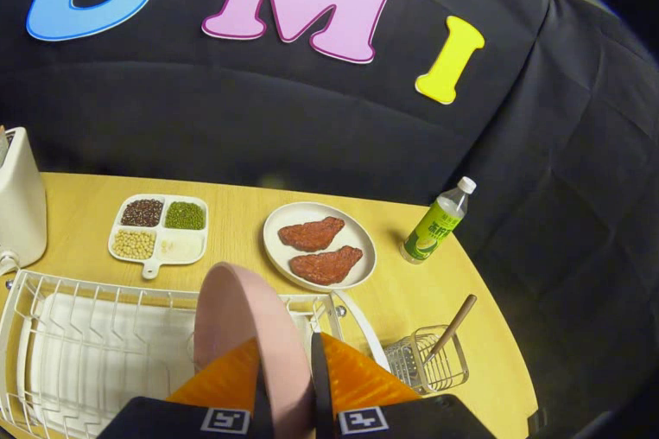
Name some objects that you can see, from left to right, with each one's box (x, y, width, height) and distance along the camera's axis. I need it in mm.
white divided tray: [107, 194, 103, 85]; 394 mm
white oval plate: [263, 202, 114, 91]; 513 mm
brown steak: [278, 217, 67, 35]; 475 mm
brown steak: [289, 245, 75, 40]; 427 mm
metal wire basket: [384, 325, 85, 71]; 274 mm
green bottle: [402, 176, 74, 88]; 429 mm

